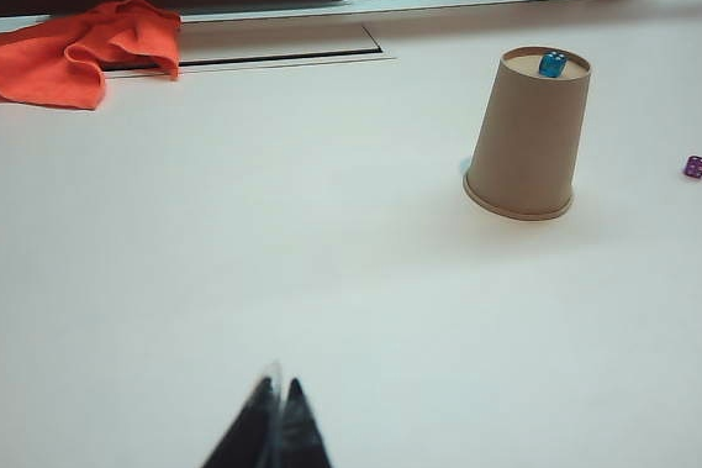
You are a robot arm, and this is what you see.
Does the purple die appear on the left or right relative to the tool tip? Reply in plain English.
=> To reach the purple die, the hand has to go right.
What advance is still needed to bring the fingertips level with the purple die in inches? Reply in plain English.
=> The approach depth from the fingertips to the purple die is about 11.6 inches.
